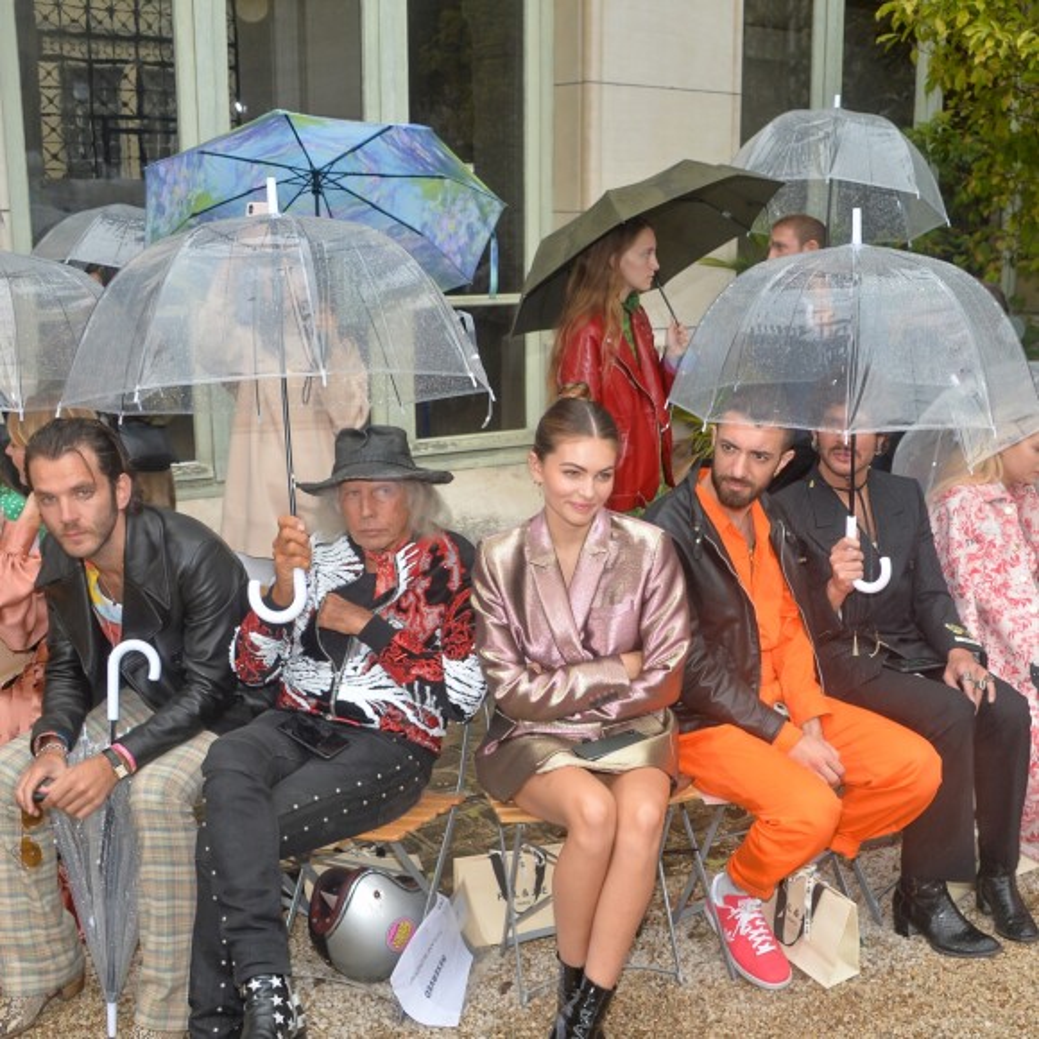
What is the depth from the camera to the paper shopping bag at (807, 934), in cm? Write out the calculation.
Edge pixels: (795, 874), (847, 981)
Physical span across the view ~ 33.0 cm
Apparent span = sqrt((847 - 795)**2 + (981 - 874)**2) = 119 px
Focal length ~ 1340 px
Distance from the camera = focal length * physical span / apparent span = 1340 * 33.0 / 119 = 371.6 cm
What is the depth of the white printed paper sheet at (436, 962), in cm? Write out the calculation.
Edge pixels: (448, 898), (418, 1023)
Physical span across the view ~ 34.0 cm
Apparent span = sqrt((448 - 418)**2 + (1023 - 898)**2) = 129 px
Distance from the camera = focal length * physical span / apparent span = 1340 * 34.0 / 129 = 353.2 cm
